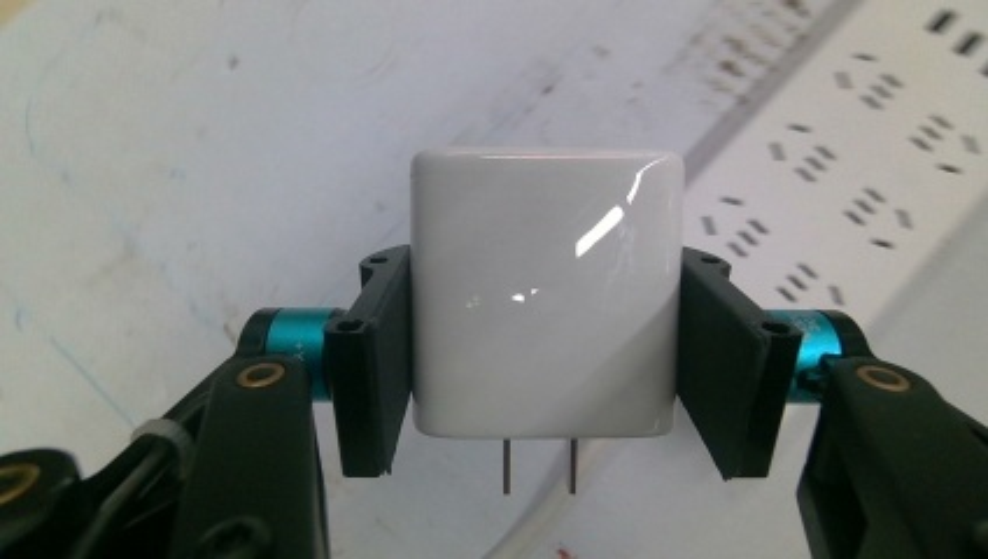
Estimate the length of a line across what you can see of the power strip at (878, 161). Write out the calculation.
Actual size ≈ 8.7 cm
Endpoints: (790, 79), (954, 231)
Size in the image = sqrt((954 - 790)^2 + (231 - 79)^2) = 224 px
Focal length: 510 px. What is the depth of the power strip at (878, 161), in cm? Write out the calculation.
Depth = focal length * actual size / size in the image = 510 * 8.7 / 224 = 19.8 cm
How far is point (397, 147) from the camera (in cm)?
23.2
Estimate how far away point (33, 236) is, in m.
0.228
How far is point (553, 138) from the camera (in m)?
0.231
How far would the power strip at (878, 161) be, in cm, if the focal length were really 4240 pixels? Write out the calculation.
Depth = focal length * actual size / size in the image = 4240 * 8.7 / 224 = 164.7 cm
